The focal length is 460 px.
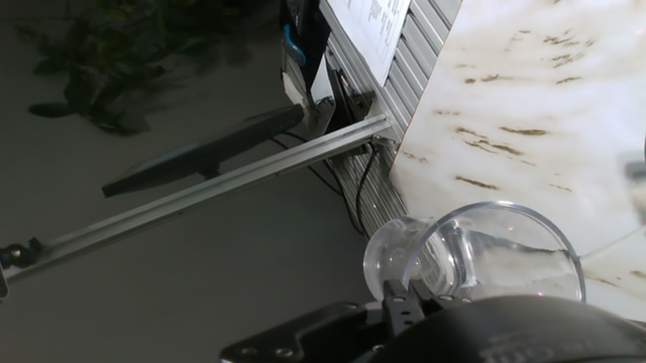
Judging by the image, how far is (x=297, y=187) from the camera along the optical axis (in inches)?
57.04

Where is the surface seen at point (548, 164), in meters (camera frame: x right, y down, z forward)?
(0.228, -0.019, 0.476)

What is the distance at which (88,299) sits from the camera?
48.38 inches

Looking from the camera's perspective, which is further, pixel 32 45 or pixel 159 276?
pixel 32 45

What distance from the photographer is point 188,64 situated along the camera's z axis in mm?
1582

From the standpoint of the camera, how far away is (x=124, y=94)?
149.7 cm

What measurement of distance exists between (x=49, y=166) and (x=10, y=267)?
0.85 metres

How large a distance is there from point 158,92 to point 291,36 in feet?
2.29

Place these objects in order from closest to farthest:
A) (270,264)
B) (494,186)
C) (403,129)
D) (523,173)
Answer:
(523,173) → (494,186) → (403,129) → (270,264)

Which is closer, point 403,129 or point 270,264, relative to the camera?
point 403,129

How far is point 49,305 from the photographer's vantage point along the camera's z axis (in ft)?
3.96

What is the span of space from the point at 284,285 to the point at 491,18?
3.359ft

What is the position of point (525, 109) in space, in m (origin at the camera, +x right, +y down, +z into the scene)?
(0.203, -0.077, 0.476)

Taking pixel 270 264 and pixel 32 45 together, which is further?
pixel 32 45

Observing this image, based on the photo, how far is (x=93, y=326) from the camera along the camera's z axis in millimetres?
1209

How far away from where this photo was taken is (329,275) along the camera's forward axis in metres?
1.37

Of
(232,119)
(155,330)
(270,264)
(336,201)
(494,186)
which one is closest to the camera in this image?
(494,186)

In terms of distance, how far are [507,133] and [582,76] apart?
0.413 feet

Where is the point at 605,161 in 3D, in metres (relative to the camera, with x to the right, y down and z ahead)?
(0.247, -0.019, 0.411)

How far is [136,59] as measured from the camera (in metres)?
1.43

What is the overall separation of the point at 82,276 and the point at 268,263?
50.3 centimetres

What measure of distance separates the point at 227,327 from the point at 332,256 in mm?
361

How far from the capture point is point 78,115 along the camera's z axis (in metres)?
1.44
